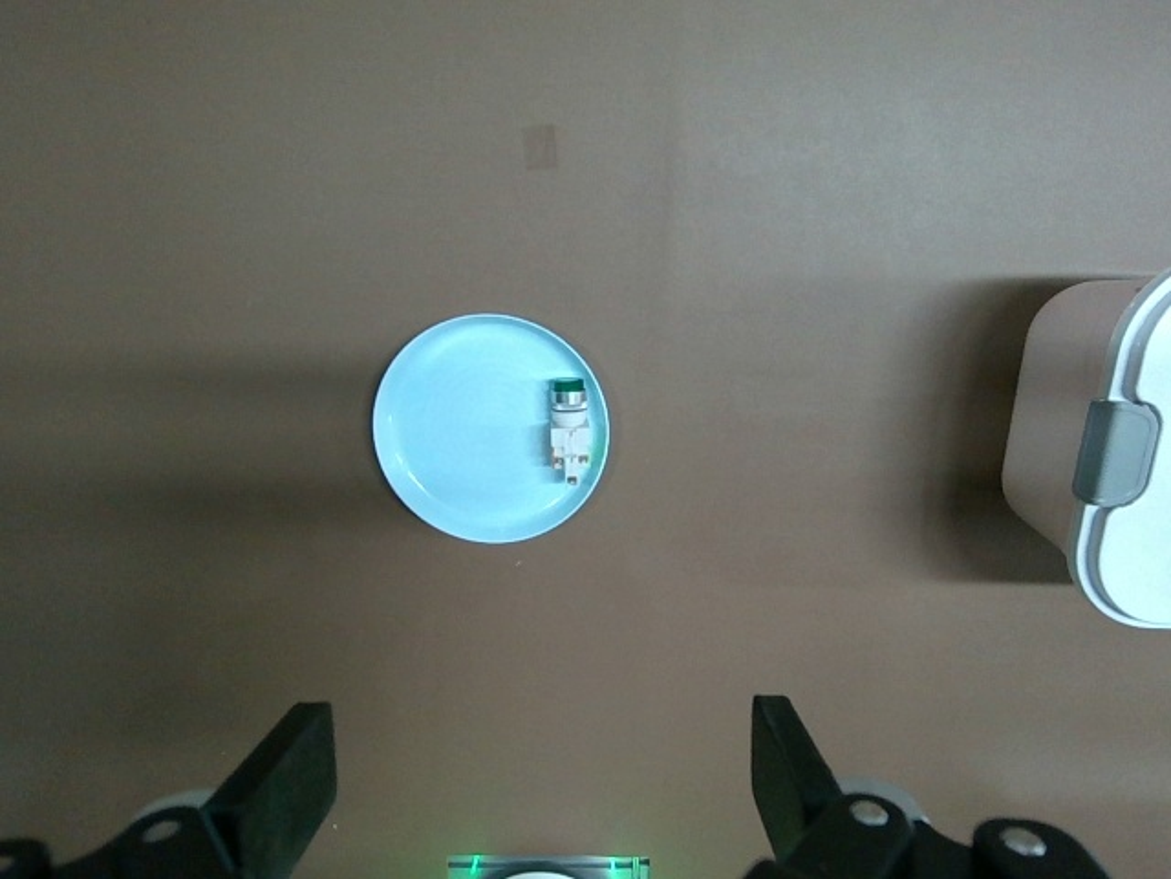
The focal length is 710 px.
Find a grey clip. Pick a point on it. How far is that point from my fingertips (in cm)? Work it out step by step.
Where the fingertips would meet: pixel (546, 715), depth ≈ 16.4 cm
Grey clip: pixel (1117, 449), depth ≈ 42.5 cm
Forward = object depth − fingertip depth = 42.5 − 16.4 = 26.1 cm
Right of the fingertips ≈ 32.8 cm
Down from the fingertips ≈ -6.1 cm
Straight-line distance = √(forward² + right² + down²) = √(26.1² + 32.8² + (-6.1)²) = 42.4 cm
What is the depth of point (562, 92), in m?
0.510
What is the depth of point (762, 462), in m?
0.585
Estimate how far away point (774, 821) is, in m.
0.131
